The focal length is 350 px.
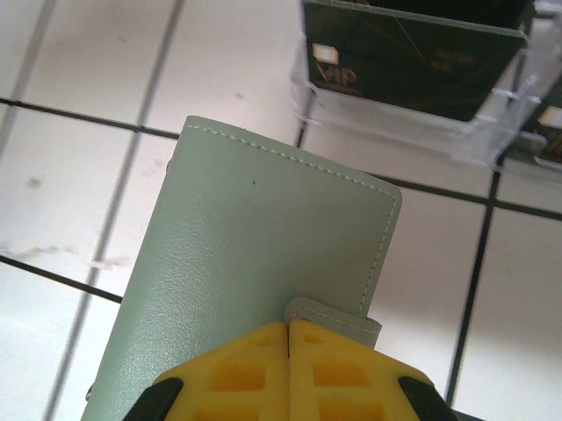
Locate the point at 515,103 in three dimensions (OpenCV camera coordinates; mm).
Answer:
(105, -49, 153)

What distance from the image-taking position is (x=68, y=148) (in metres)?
0.219

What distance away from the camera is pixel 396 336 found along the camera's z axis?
0.166 meters

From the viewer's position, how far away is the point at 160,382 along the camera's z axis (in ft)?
0.207

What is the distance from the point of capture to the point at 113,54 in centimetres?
22.3

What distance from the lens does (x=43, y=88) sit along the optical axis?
0.756ft

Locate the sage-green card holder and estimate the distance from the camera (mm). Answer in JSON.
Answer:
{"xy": [263, 237], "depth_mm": 98}

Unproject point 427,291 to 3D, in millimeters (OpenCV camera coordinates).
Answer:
(71, 37, 166)

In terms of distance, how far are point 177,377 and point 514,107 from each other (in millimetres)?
173

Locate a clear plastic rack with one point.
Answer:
[395,123]

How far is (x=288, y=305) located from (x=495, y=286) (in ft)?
0.386

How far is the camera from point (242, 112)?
7.83 inches

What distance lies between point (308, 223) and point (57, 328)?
0.186 m

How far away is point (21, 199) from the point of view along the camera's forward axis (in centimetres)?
22.1

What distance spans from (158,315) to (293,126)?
0.423 feet

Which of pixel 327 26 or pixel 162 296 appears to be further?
pixel 327 26

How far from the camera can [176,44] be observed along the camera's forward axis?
21.5 centimetres

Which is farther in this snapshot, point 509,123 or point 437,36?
point 509,123

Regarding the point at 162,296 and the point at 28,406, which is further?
the point at 28,406
